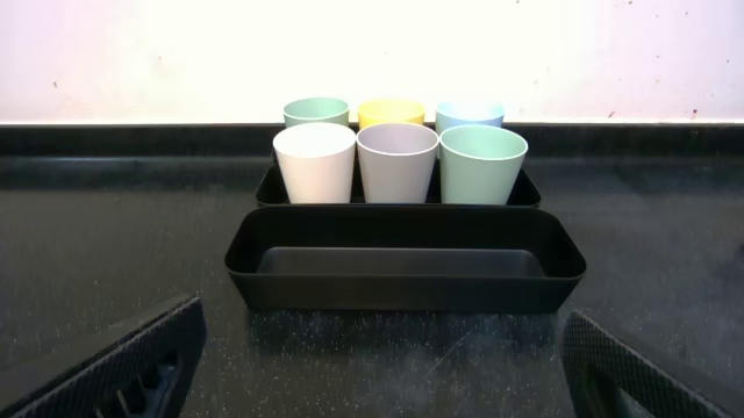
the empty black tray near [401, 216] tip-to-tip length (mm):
265
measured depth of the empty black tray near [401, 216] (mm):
327
